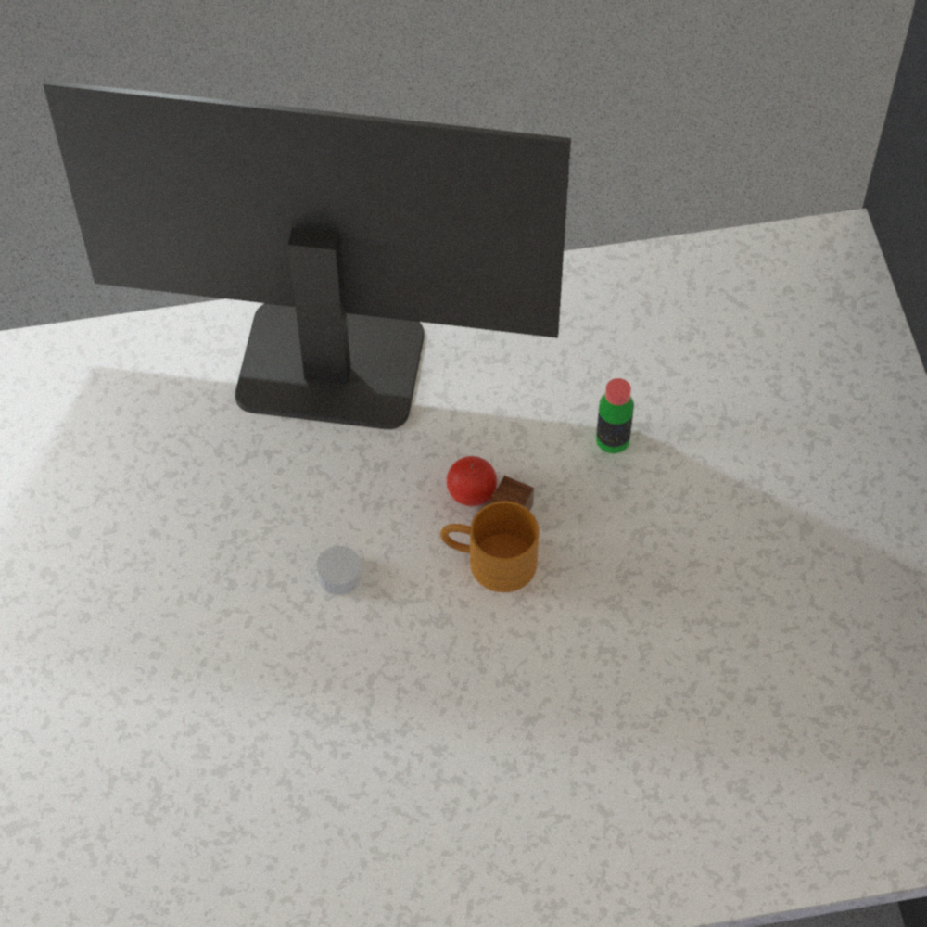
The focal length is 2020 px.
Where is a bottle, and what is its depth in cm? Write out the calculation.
Pixel: (615, 417)
Endpoints: (598, 413), (633, 417)
Size in the image = √((633 - 598)² + (417 - 413)²) = 35 px
Actual size ≈ 4.2 cm
Distance from the camera = focal length × actual size / size in the image = 2020 × 4.2 / 35 = 242.4 cm
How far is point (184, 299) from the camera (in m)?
3.642
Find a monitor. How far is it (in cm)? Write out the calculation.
Pixel: (319, 233)
Endpoints: (83, 240), (560, 292)
Size in the image = √((560 - 83)² + (292 - 240)²) = 480 px
Actual size ≈ 56.8 cm
Distance from the camera = focal length × actual size / size in the image = 2020 × 56.8 / 480 = 239.0 cm
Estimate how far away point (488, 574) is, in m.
2.352
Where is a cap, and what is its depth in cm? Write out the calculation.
Pixel: (338, 570)
Endpoints: (335, 546), (342, 593)
Size in the image = √((342 - 335)² + (593 - 546)²) = 48 px
Actual size ≈ 5.6 cm
Distance from the camera = focal length × actual size / size in the image = 2020 × 5.6 / 48 = 235.7 cm
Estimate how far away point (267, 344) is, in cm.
255.8
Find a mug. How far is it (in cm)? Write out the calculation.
Pixel: (500, 545)
Endpoints: (479, 510), (518, 588)
Size in the image = √((518 - 479)² + (588 - 510)²) = 87 px
Actual size ≈ 10.4 cm
Distance from the camera = focal length × actual size / size in the image = 2020 × 10.4 / 87 = 241.5 cm
